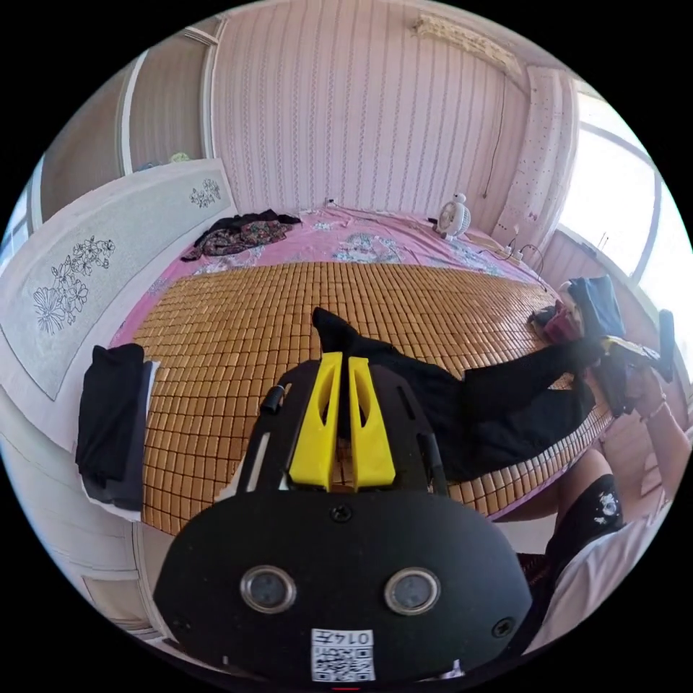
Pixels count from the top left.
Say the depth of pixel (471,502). About 250mm.
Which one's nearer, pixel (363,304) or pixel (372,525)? Pixel (372,525).
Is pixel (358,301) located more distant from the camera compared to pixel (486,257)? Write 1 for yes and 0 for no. 0
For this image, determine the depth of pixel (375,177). About 1299mm.
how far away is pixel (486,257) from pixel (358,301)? About 1015mm.
